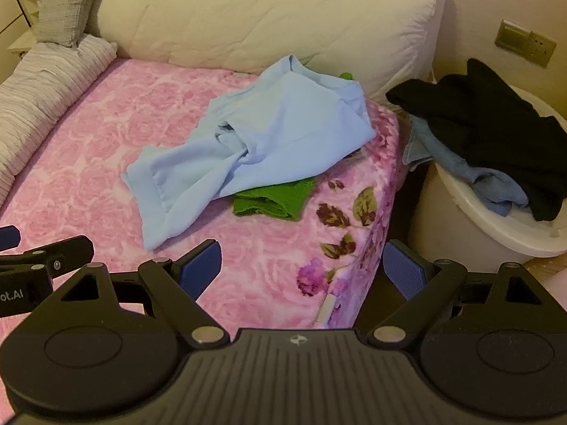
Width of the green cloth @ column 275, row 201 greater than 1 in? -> yes
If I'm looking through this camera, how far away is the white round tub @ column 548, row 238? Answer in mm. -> About 437 mm.
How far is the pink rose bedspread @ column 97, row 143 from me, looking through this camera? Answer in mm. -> I'd estimate 693 mm.
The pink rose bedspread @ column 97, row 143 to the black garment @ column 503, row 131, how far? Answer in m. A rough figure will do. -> Looks like 0.96 m.
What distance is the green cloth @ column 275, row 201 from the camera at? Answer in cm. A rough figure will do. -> About 53 cm from the camera.
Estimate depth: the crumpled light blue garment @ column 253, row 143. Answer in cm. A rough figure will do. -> It's about 57 cm away.
